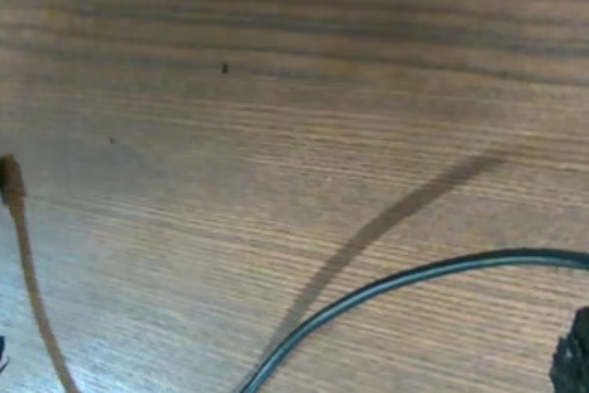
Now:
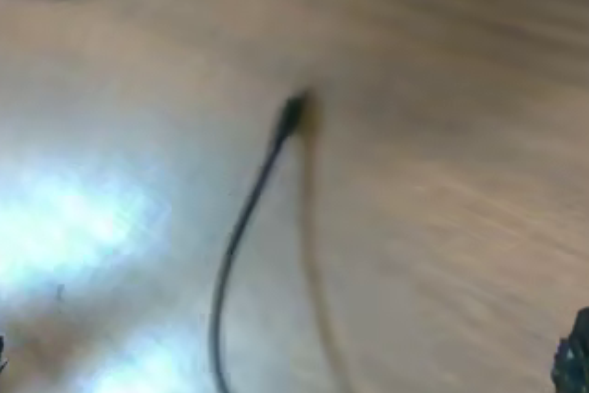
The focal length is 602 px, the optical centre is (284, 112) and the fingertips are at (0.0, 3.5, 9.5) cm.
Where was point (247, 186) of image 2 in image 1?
out of view
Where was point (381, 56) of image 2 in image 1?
[59, 109]
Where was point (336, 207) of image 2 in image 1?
[50, 260]
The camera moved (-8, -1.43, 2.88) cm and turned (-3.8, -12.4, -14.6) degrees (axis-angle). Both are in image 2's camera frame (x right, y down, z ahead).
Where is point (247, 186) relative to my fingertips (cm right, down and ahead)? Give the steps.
Match in image 1: out of view, so can't triangulate
Estimated depth ~ 29.5 cm
Right of the camera = (x - centre x) * depth / focal length = (247 - 284) * 29.5 / 602 = -1.8 cm
Down from the camera = (y - centre y) * depth / focal length = (186 - 112) * 29.5 / 602 = 3.6 cm
From the fingertips = (right, down, depth) - fingertips = (-1.8, 3.6, 29.5) - (0.0, 3.5, 9.5) = (-1.8, 0.1, 20.0) cm
Between the fingers? no
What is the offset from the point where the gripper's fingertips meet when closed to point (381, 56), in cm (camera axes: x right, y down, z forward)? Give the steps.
Match in image 1: (59, 109)
Lens distortion: small
Without the rotation = (59, 109) rotated by (3.8, 12.4, 14.6) degrees = (209, 33)
Disparity in x = 209 - 381 = -172 px
Pixels from centre = 209 - 284 = -75 px
Depth = (focal length * move right - pixels from centre * move ahead) / disparity = (602 * (-8) - (-75) * 2.88) / (-172) = (-4816 - (-216)) / (-172) = -4600 / (-172) = 26.7 cm
Right of the camera = (x - centre x) * depth / focal length = (381 - 284) * 26.7 / 602 = 4.3 cm
Down from the camera = (y - centre y) * depth / focal length = (56 - 112) * 26.7 / 602 = -2.5 cm
From the fingertips = (right, down, depth) - fingertips = (4.3, -2.5, 26.7) - (0.0, 3.5, 9.5) = (4.3, -6.0, 17.2) cm
Between the fingers? no
